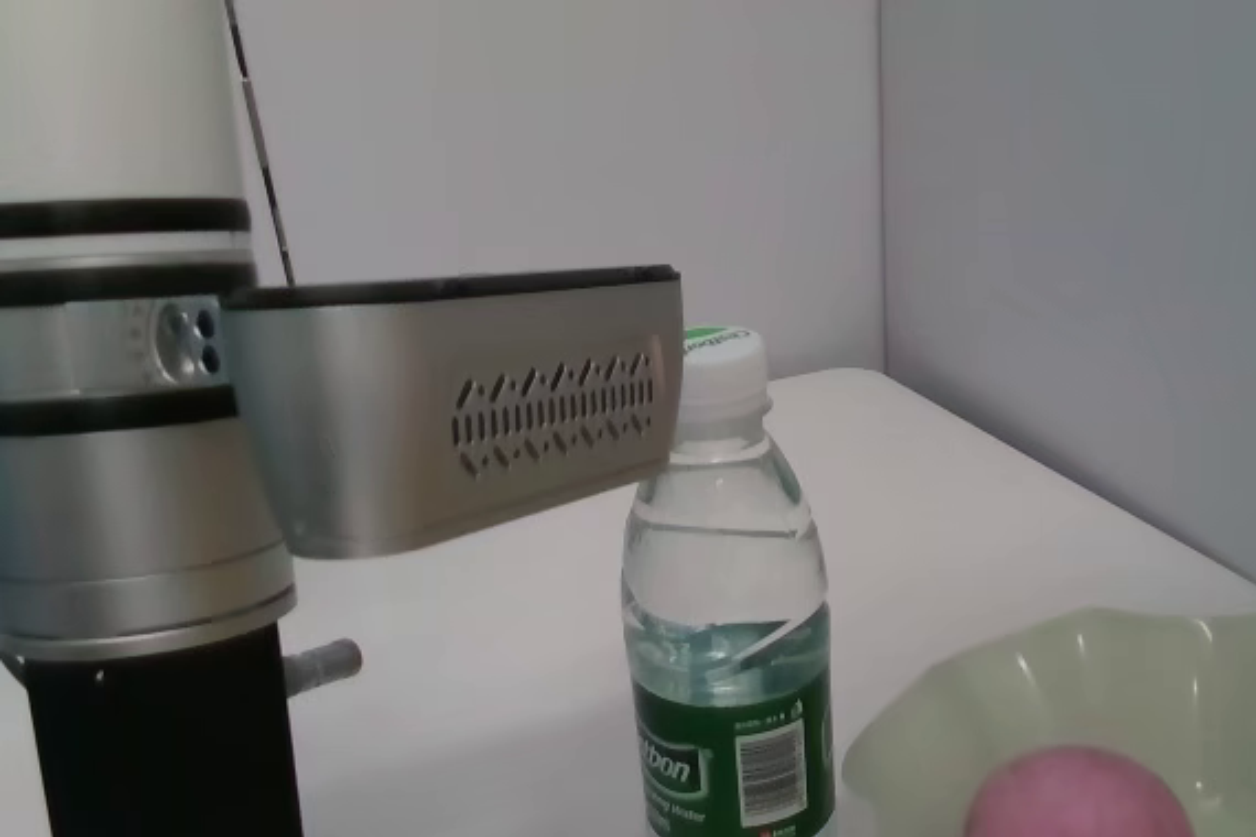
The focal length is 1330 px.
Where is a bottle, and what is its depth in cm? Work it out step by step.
Location: (721, 556)
Opposite edges: (626, 632), (827, 621)
Apparent span = sqrt((827 - 626)^2 + (632 - 621)^2) = 201 px
Real span: about 5.8 cm
Distance from the camera = focal length * real span / apparent span = 1330 * 5.8 / 201 = 38.4 cm
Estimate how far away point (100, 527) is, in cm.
24.7
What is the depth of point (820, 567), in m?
0.39
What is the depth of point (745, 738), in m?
0.38
